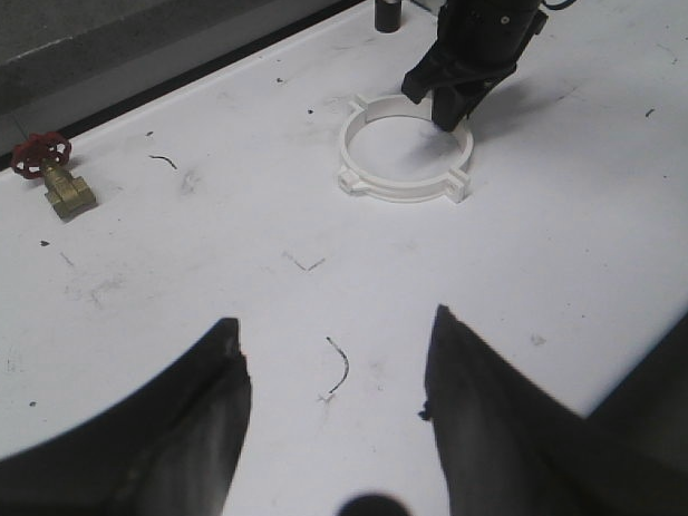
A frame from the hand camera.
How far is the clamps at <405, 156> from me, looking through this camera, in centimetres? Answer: 50.5 centimetres
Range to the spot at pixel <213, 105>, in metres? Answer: 0.557 metres
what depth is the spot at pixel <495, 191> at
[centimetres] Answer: 47.5 centimetres
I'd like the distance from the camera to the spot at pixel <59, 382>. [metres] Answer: 0.384 metres
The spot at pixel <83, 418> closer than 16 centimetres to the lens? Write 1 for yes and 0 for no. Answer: 0
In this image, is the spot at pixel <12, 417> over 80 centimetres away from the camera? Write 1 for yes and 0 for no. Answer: 0
